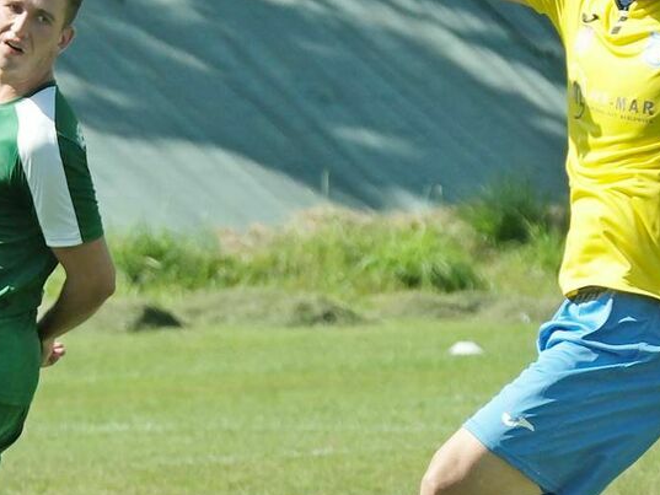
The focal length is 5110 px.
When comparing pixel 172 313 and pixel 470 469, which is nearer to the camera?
pixel 470 469

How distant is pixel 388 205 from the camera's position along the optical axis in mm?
61171

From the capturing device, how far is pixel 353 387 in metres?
37.6

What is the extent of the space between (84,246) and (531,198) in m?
46.6

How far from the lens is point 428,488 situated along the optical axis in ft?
38.1

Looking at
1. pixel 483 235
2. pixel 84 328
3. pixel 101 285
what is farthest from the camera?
pixel 483 235

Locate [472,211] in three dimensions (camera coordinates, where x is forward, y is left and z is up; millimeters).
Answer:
(59888, -1670, 417)

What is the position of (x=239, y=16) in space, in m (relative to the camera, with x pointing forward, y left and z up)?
(64.24, 1.14, 2.90)

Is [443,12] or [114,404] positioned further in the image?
[443,12]

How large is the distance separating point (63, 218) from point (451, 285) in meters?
42.3

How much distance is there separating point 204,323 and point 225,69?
15.5 m

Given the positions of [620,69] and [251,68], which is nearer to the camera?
[620,69]

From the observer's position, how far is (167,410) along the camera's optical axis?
3458 centimetres

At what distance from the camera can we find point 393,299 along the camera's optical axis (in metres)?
51.3

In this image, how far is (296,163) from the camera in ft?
201

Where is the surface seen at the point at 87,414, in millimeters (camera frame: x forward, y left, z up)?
(34362, 1628, -1124)

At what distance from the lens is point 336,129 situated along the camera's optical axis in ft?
205

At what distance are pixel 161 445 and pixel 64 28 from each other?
16712 mm

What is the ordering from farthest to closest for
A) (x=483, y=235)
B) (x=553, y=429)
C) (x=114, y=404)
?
1. (x=483, y=235)
2. (x=114, y=404)
3. (x=553, y=429)

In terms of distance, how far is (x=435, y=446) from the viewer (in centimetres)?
2985

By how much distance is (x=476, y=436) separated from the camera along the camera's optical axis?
11.4m

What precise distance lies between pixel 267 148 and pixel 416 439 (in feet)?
101

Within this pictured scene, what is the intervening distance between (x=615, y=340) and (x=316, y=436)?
1969 centimetres
